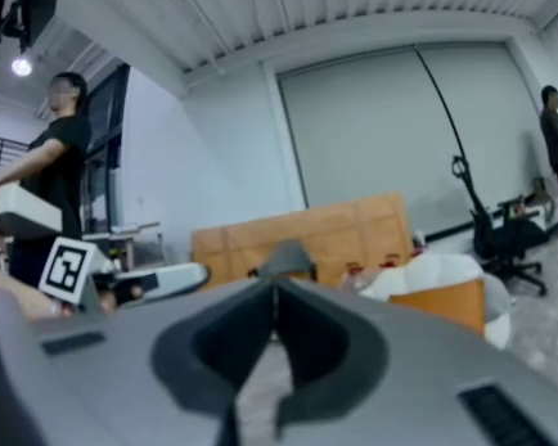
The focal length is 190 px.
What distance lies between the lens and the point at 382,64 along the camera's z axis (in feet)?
5.129

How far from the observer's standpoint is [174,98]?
6.433 ft

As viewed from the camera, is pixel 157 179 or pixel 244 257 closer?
pixel 244 257

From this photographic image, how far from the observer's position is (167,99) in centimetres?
198.5

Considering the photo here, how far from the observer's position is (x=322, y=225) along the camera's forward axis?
5.296 feet

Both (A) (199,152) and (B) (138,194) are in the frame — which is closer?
(A) (199,152)

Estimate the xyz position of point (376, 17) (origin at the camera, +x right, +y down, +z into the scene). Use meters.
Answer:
(1.113, -2.165, 1.251)

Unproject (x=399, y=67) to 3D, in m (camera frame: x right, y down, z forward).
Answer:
(1.382, -1.659, 1.522)

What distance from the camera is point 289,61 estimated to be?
1.659 meters

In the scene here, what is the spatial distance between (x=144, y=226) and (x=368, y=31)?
308.9 cm

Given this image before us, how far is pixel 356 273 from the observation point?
135.8 centimetres

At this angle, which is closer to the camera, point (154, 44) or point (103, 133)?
point (154, 44)

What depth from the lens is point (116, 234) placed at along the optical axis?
138.6cm

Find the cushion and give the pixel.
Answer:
[444, 306]

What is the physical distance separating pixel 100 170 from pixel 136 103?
1635 mm

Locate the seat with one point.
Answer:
(511, 237)

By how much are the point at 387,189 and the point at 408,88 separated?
1.163 metres

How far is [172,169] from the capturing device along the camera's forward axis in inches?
78.67

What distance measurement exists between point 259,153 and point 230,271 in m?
1.150
